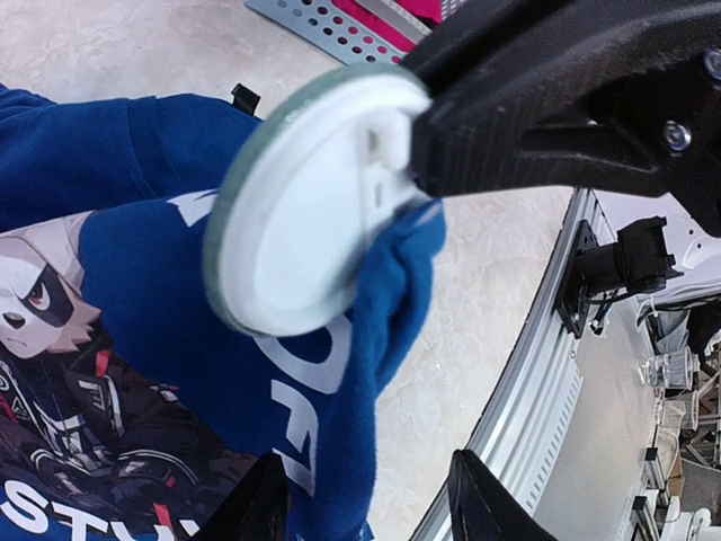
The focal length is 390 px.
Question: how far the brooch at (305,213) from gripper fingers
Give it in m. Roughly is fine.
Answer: 0.08 m.

